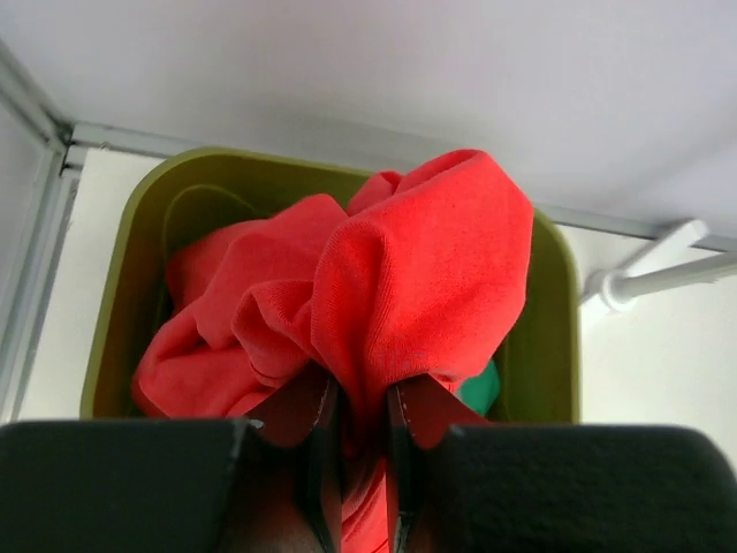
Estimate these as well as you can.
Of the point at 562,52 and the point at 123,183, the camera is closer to the point at 562,52.
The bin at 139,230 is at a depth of 0.356 meters.
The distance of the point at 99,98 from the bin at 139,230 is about 0.221 meters.
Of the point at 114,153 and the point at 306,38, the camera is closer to the point at 306,38.
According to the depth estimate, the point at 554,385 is 0.407 meters from the camera.
